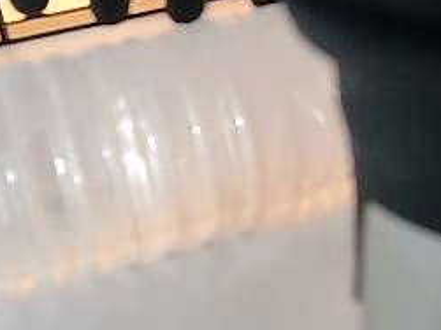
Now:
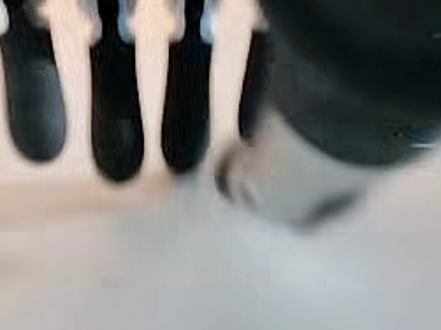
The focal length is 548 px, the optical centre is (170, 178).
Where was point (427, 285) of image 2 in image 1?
out of view
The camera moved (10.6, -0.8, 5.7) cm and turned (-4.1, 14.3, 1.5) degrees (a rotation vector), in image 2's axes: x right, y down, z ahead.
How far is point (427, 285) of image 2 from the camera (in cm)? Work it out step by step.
Match in image 1: out of view, so can't triangulate
Depth ≈ 12.8 cm
